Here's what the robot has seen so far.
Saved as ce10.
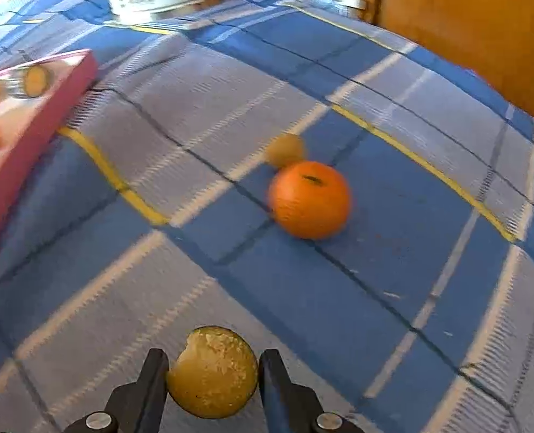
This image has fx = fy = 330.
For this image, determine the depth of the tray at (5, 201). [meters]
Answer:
0.167 m.
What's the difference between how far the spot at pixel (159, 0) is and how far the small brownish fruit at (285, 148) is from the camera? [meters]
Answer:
0.142 m.
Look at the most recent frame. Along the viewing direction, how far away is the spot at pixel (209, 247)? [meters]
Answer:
0.170 m.
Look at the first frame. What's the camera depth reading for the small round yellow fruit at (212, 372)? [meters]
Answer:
0.100 m.
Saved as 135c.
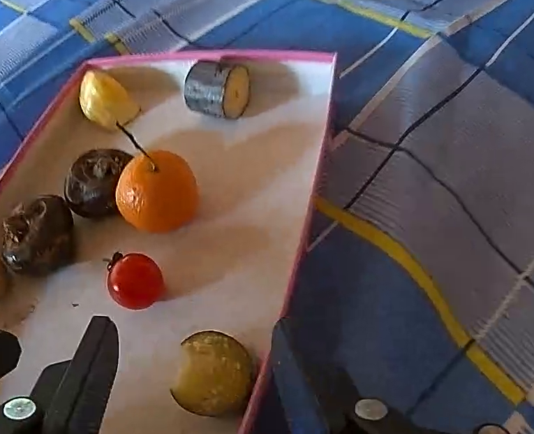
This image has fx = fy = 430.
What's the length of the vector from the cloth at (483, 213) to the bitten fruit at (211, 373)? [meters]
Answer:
0.152 m.
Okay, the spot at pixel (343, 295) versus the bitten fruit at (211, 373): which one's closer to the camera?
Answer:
The bitten fruit at (211, 373).
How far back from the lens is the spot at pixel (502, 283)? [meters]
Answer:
0.183 m.
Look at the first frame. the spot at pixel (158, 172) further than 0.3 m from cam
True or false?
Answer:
False.
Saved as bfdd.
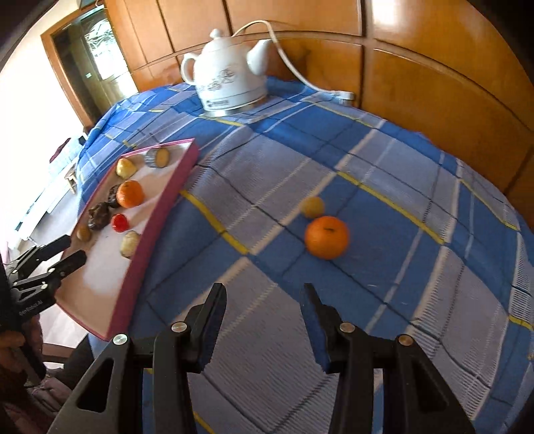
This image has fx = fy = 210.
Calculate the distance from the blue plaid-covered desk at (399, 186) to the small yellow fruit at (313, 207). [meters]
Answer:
0.136 m.
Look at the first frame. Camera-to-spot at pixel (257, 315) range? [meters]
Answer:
0.151 m.
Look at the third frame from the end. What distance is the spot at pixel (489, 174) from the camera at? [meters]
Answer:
0.220 m.
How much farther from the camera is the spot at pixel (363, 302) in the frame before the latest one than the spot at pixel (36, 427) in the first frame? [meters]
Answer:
0.072 m.
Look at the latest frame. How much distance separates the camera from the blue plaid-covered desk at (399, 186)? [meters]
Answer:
0.223 m.
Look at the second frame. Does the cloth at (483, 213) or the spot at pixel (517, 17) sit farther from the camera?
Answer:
The spot at pixel (517, 17).
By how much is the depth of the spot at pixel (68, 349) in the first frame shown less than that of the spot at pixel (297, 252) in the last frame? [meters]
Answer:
0.071 m.
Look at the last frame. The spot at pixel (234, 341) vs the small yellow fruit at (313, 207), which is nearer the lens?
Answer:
The spot at pixel (234, 341).
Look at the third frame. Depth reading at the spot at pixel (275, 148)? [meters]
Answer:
0.283 m.
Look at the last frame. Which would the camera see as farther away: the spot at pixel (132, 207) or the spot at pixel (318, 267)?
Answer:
The spot at pixel (132, 207).
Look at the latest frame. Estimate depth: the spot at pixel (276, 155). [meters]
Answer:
0.276 m.
